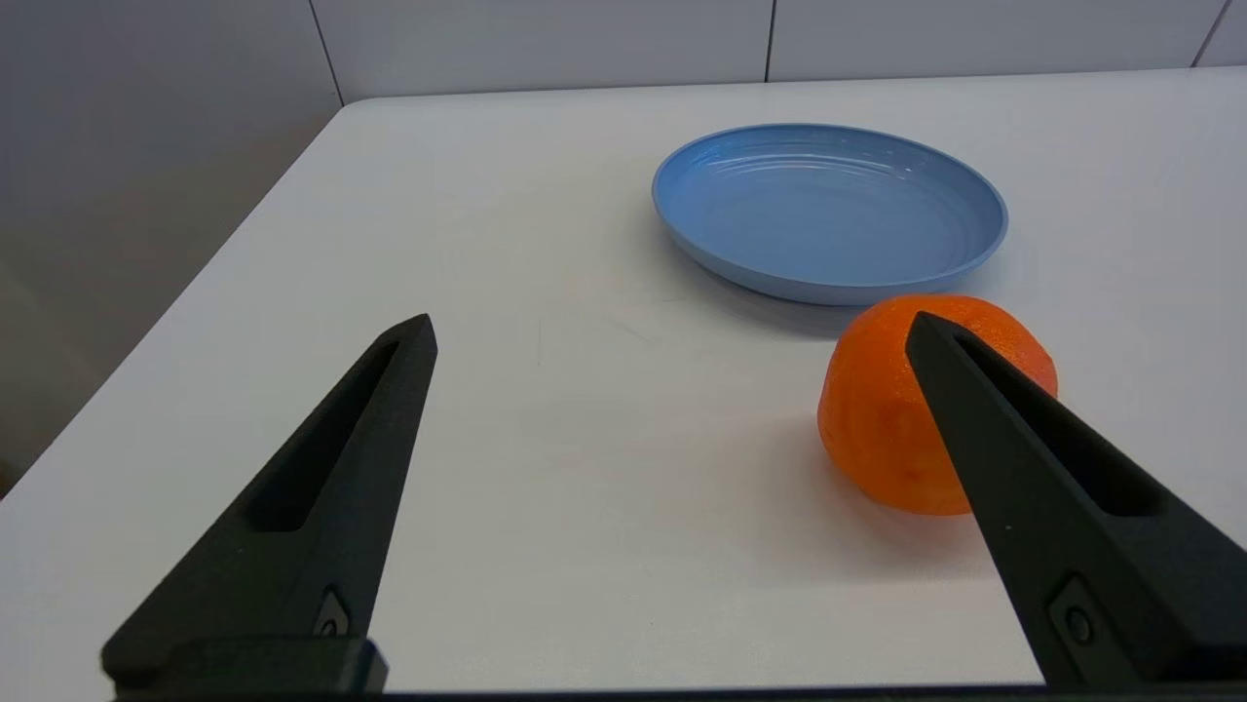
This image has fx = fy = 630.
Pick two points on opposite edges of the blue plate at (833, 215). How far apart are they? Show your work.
Actual span ≈ 19.4 cm
Opposite edges: (653, 191), (1001, 238)
Span in pixels = √((1001 − 653)² + (238 − 191)²) = 351 px
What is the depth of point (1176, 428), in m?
0.263
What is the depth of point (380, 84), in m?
0.585
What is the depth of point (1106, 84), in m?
0.568
